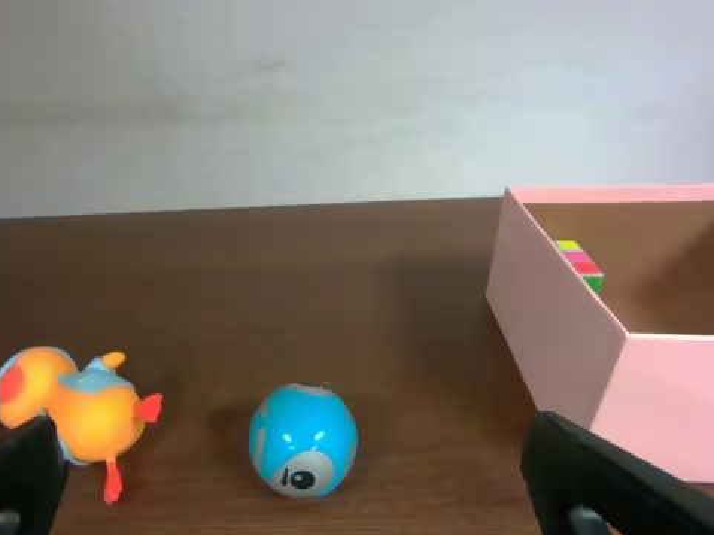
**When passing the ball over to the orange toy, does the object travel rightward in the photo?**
no

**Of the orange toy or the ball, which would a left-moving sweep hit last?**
the orange toy

